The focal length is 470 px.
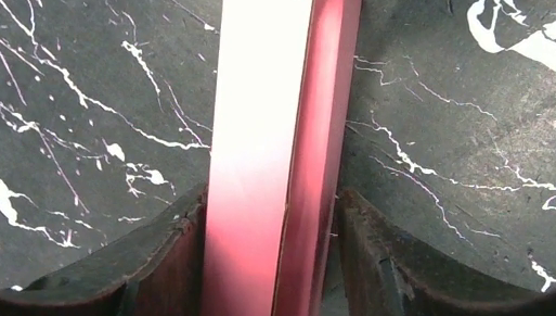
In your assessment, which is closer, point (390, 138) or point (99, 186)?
point (390, 138)

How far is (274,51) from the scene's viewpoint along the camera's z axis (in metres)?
0.106

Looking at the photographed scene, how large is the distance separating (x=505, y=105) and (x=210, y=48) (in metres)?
0.117

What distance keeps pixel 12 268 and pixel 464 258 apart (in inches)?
8.23

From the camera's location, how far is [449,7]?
0.562 feet

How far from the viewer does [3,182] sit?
22.6cm

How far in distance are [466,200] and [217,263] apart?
0.106m

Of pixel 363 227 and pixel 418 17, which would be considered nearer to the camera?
pixel 363 227

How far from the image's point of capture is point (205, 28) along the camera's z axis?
0.634 ft

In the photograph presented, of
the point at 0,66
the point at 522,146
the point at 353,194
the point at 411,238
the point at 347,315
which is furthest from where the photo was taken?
the point at 0,66

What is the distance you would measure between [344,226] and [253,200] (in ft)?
0.129

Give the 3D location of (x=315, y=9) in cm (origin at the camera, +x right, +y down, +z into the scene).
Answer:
(0.9, -3.4, 10.7)

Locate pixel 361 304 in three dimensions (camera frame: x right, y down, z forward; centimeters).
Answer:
(2.0, 3.5, 11.3)

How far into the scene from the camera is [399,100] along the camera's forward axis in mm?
180

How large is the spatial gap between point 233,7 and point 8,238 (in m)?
0.188

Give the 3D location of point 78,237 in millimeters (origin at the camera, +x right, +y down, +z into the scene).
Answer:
(-93, 37, 220)

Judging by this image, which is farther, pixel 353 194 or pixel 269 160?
pixel 353 194

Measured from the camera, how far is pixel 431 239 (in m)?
0.184

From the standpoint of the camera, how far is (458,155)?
17.8 centimetres

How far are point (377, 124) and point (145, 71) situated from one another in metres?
0.101

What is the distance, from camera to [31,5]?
21.0 centimetres

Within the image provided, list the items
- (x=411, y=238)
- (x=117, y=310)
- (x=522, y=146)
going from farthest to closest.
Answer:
(x=522, y=146) > (x=411, y=238) > (x=117, y=310)

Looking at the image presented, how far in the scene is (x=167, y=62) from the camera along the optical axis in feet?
0.653
